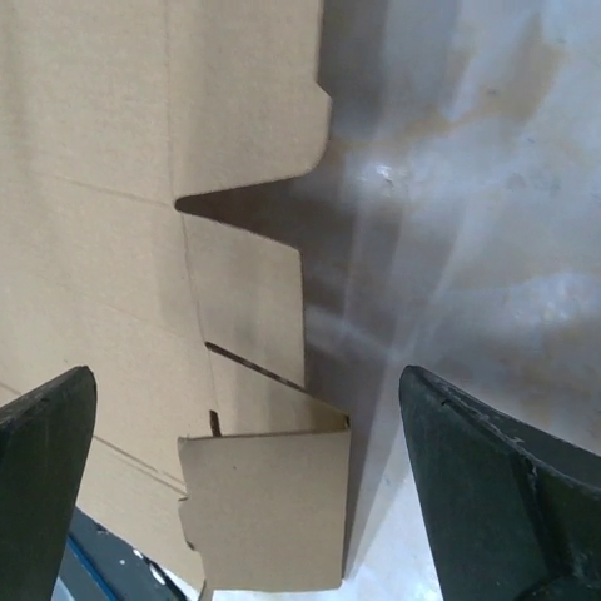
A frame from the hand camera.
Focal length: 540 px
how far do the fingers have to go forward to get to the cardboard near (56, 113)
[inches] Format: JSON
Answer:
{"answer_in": 2.7}
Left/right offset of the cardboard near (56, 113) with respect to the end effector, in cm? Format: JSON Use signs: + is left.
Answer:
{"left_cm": 5.8}
